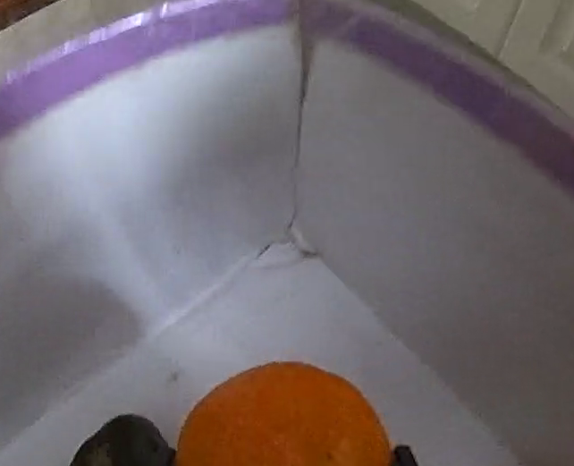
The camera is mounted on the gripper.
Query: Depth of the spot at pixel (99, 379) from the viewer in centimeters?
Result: 18.3 centimeters.
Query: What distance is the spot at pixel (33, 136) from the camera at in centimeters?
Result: 11.6 centimeters.
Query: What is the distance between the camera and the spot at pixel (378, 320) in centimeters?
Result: 20.0 centimeters.
